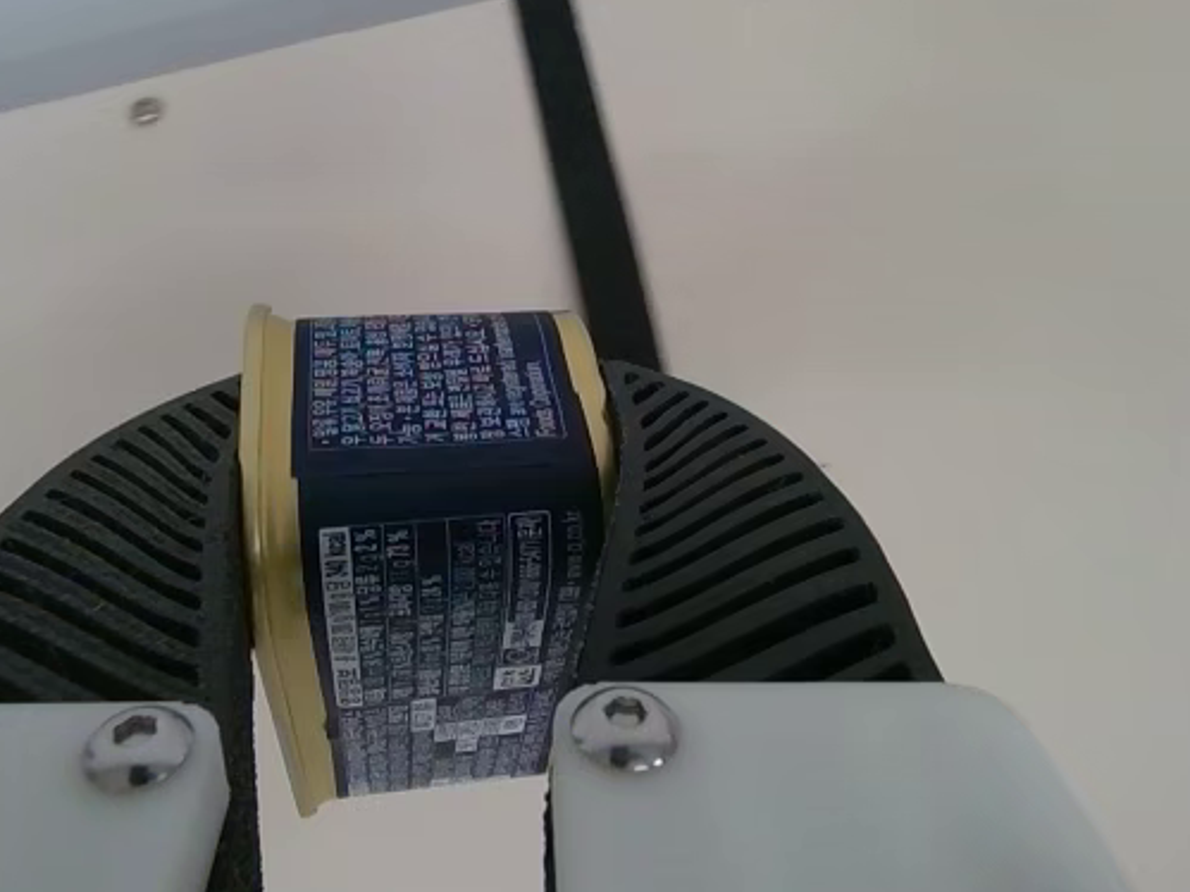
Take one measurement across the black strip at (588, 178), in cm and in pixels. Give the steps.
Real size ~ 2.2 cm
Endpoints: (556, 186), (615, 173)
Size in pixels = sqrt((615 - 556)**2 + (186 - 173)**2) = 60 px
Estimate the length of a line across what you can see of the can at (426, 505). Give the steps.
Real size ~ 6.3 cm
Endpoints: (426, 316), (426, 785)
Size in pixels = 785 - 316 = 469 px
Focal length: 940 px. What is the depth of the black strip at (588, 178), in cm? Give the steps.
Depth = focal length * real size / size in pixels = 940 * 2.2 / 60 = 34.5 cm
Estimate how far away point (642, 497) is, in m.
0.10
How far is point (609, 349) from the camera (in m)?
0.32
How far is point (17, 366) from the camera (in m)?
0.36
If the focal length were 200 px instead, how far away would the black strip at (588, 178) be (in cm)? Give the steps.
Depth = focal length * real size / size in pixels = 200 * 2.2 / 60 = 7.3 cm
